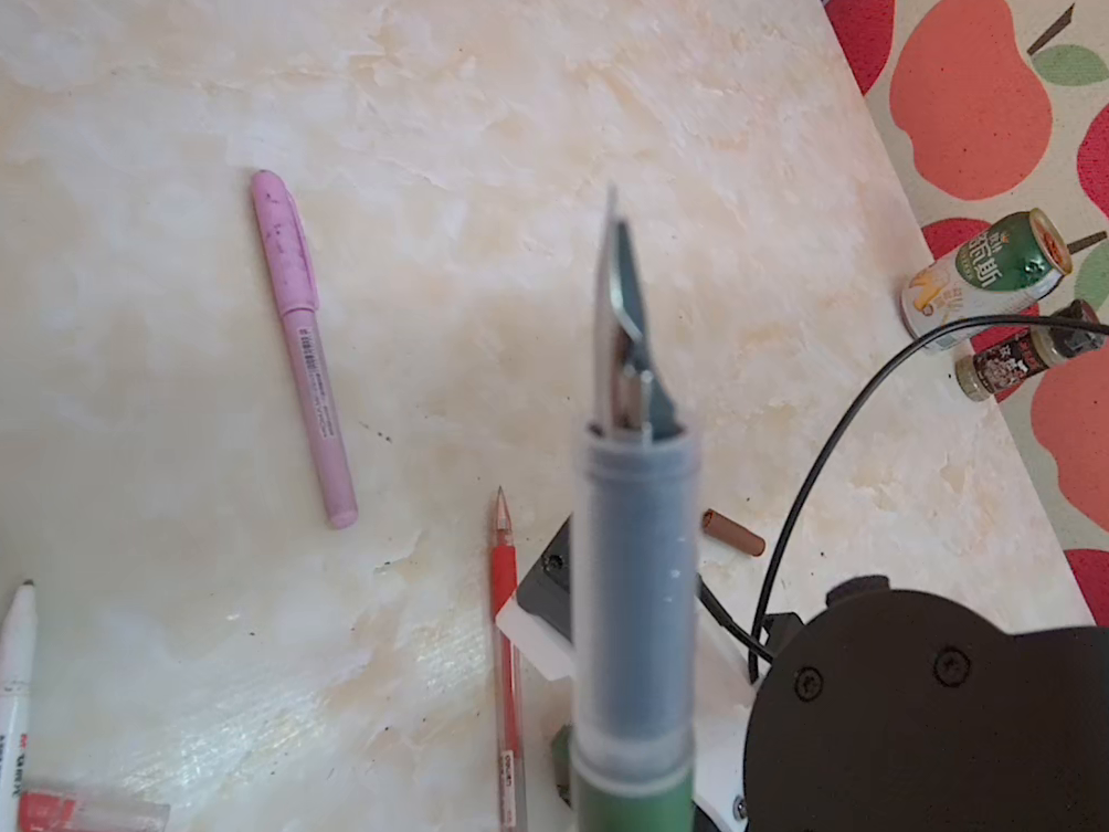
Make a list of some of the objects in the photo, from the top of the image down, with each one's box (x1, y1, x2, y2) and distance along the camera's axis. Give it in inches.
pink highlighter: [251, 170, 358, 528]; 11.5 in
red pen cap: [250, 170, 318, 315]; 11.5 in
green beverage can: [900, 210, 1073, 337]; 21.6 in

